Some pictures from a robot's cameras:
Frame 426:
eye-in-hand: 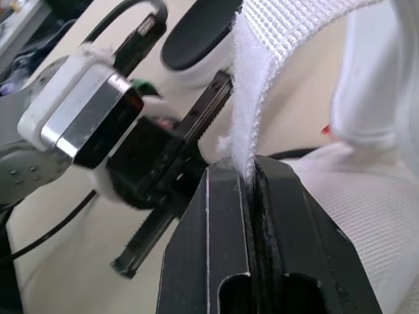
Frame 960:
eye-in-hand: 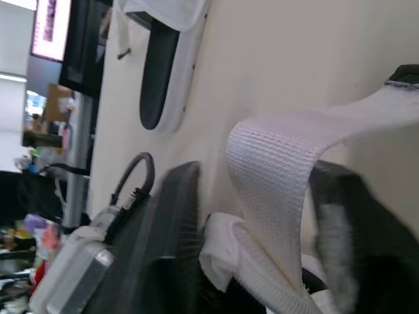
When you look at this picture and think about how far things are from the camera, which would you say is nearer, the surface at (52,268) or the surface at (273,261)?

The surface at (273,261) is the nearer one.

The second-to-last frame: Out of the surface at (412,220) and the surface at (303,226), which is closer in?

It looks like the surface at (303,226) is nearer.

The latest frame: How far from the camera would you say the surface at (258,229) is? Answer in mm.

The depth is 94 mm.

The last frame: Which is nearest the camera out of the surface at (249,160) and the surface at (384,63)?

The surface at (249,160), by the look of it.

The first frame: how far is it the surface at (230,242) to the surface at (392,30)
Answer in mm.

I get 87 mm.

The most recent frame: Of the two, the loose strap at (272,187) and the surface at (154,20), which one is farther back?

the surface at (154,20)

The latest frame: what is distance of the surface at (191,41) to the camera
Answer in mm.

About 323 mm from the camera.

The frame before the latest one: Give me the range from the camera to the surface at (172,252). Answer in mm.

I'd say 69 mm.

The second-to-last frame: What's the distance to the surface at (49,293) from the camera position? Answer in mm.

327 mm from the camera.

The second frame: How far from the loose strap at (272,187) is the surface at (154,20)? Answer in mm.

I'd say 340 mm.

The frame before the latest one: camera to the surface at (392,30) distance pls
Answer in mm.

114 mm or so.

